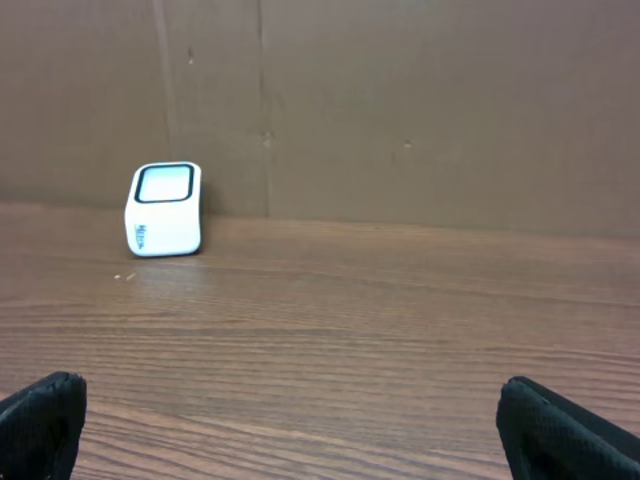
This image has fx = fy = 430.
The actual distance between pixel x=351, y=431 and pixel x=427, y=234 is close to 35 centimetres.
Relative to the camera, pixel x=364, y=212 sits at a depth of 63 centimetres.
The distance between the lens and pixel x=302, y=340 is 39 centimetres.
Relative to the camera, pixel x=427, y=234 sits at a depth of 60 centimetres.
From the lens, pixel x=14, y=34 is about 59 centimetres away.
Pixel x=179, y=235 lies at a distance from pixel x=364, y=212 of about 26 centimetres.
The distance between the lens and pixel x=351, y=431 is 31 centimetres.
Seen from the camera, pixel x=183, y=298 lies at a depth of 45 centimetres.
